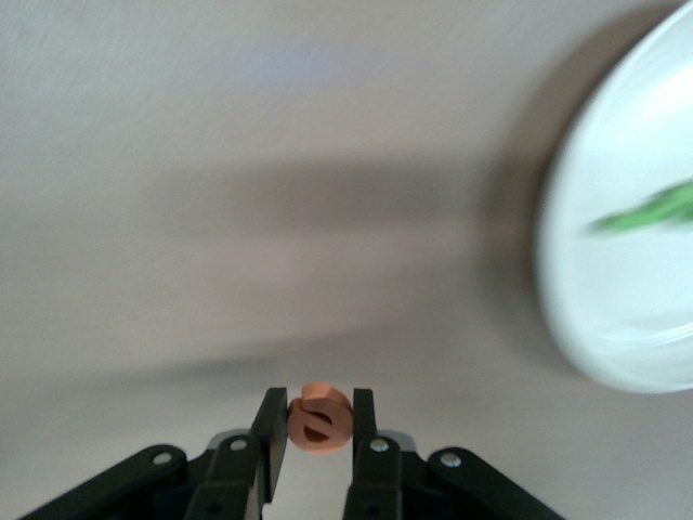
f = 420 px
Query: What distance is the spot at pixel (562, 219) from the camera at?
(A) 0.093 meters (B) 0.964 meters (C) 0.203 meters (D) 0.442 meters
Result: (C) 0.203 meters
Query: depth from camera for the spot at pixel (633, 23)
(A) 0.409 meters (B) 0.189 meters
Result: (B) 0.189 meters
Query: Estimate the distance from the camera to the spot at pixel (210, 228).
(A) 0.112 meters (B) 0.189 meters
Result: (B) 0.189 meters
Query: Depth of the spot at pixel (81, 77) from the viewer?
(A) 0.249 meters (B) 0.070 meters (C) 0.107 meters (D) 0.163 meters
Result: (D) 0.163 meters
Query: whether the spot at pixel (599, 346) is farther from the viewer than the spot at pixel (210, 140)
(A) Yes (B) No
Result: (A) Yes
